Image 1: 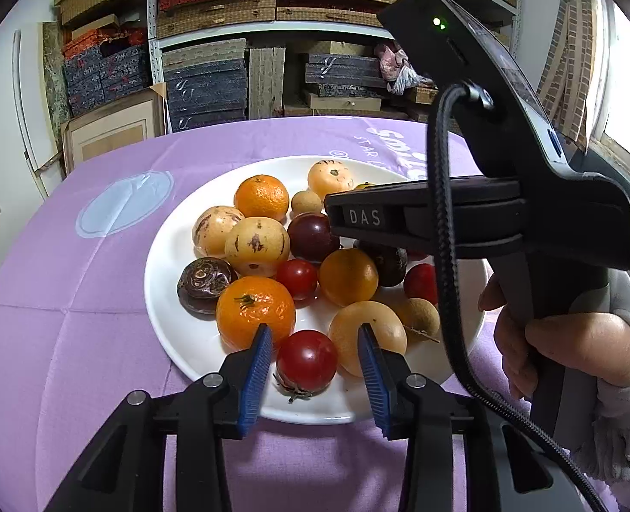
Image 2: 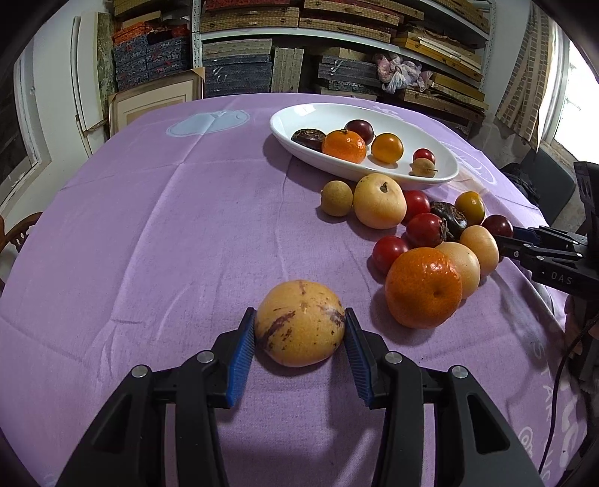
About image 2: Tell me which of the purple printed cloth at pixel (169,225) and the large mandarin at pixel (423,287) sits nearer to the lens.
Looks like the large mandarin.
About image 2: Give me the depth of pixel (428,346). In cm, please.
12.2 centimeters, roughly.
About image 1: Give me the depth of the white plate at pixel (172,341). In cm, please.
12.5 centimeters from the camera.
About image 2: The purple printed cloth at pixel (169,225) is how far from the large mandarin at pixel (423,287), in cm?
Looks like 19.4 centimeters.
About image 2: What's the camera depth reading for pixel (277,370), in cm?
It's 11.0 centimeters away.
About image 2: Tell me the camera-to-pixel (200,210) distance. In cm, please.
18.6 centimeters.
